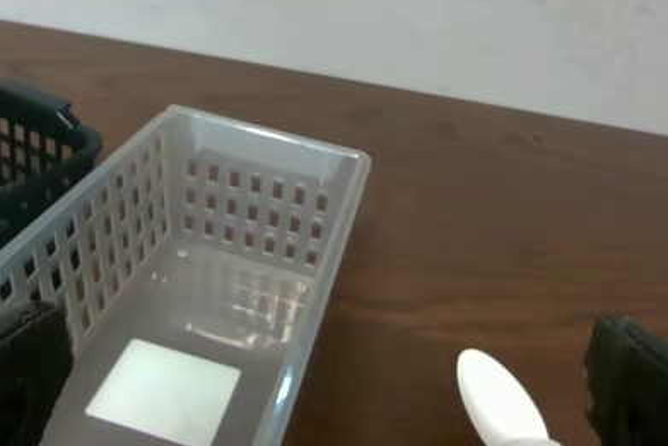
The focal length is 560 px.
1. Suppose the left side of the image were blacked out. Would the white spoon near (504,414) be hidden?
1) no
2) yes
1
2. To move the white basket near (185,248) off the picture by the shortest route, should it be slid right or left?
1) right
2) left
2
